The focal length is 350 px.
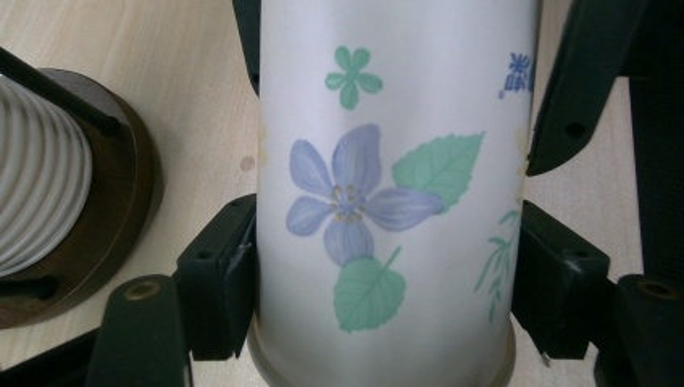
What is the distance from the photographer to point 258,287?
0.224ft

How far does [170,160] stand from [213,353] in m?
0.106

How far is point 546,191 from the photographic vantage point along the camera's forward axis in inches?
5.17

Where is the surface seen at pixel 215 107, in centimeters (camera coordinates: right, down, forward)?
(-5.6, -3.8, 15.4)

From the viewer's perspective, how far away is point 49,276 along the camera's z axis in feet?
0.414

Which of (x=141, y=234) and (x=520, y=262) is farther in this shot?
(x=141, y=234)

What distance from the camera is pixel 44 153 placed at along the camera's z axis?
117mm

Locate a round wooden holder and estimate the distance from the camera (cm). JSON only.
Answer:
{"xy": [121, 200], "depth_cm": 13.3}

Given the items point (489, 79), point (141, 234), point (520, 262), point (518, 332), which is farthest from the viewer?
point (141, 234)

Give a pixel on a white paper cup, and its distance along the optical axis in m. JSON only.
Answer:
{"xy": [387, 194], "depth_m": 0.050}

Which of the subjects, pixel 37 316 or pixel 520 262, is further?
pixel 37 316

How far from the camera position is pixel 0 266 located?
12.0 cm

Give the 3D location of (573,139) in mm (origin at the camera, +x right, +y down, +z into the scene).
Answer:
(40, -9, 61)

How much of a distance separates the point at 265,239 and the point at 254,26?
5.1 cm

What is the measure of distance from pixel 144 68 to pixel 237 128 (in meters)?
0.058

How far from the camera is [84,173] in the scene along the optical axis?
5.22 inches

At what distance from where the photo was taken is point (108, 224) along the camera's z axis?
131 millimetres

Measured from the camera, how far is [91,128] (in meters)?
0.140

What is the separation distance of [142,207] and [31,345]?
6.7 centimetres
